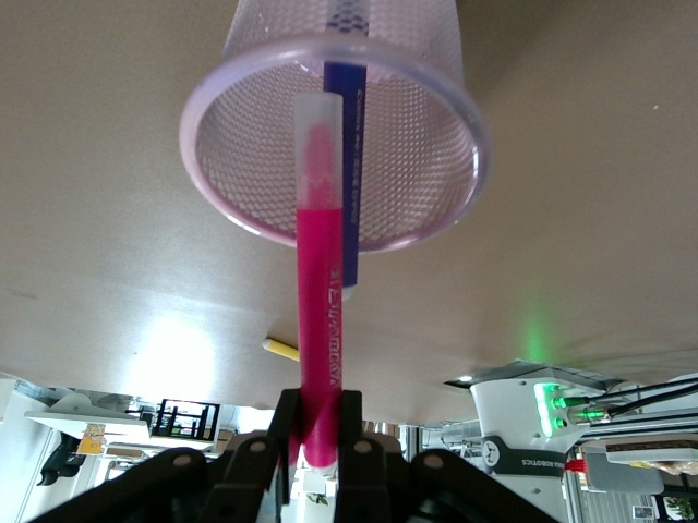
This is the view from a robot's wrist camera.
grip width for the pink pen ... 1.4 cm.
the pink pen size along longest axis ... 12.0 cm.
